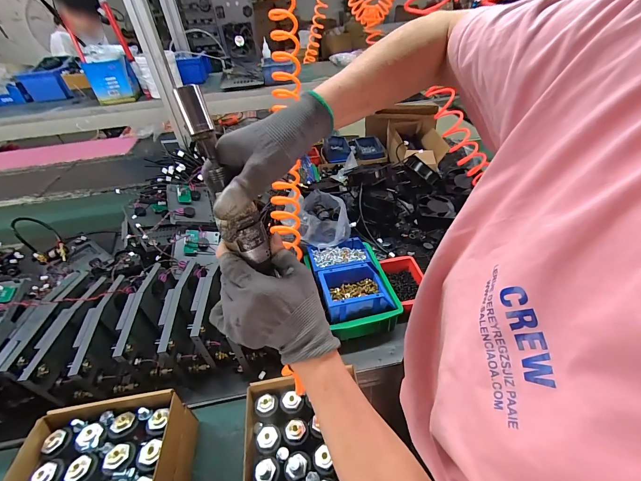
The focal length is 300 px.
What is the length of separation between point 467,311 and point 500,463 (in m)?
0.105

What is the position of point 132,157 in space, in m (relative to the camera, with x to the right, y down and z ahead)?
(-0.983, -0.434, 1.547)

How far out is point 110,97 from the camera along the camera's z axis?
0.803 m

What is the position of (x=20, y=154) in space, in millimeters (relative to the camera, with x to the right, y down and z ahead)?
(-1739, -500, 1715)

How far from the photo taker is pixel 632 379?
0.142 m

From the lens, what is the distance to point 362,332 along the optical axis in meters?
0.669

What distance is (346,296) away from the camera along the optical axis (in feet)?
2.182

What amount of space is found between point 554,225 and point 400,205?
767 millimetres

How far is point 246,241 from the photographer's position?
28.8 cm

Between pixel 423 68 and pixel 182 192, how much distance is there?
712 millimetres

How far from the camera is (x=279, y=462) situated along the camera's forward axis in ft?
1.489

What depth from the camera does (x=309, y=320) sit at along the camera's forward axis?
28.1cm

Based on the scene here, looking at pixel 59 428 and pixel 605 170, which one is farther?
pixel 59 428

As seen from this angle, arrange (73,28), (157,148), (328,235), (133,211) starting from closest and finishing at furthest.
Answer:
(328,235) → (133,211) → (157,148) → (73,28)

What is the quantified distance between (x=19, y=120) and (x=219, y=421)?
96.4 centimetres

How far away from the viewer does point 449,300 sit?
0.294 metres

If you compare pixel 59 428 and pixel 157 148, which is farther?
pixel 157 148

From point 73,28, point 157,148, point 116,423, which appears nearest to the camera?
point 116,423

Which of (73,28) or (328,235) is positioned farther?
(73,28)

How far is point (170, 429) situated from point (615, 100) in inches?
24.17

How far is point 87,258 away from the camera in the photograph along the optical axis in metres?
0.926

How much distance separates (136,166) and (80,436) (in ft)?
4.659

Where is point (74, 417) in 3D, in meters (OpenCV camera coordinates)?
(-0.378, 0.272, 0.454)
